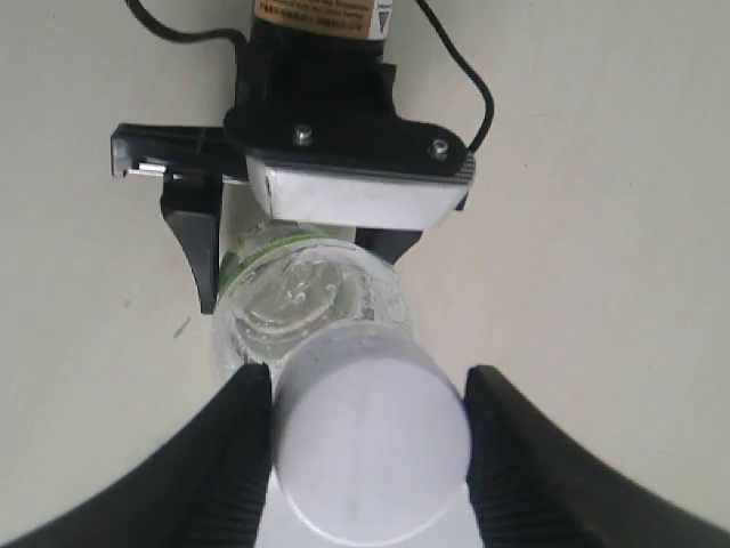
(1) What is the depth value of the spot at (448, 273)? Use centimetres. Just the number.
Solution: 37.5
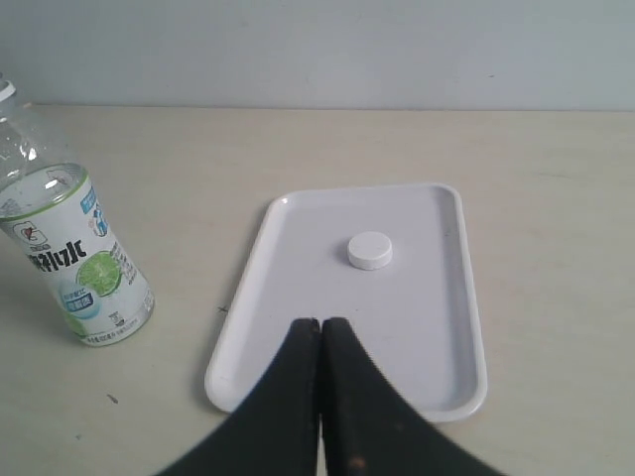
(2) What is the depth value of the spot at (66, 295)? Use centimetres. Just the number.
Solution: 37.3
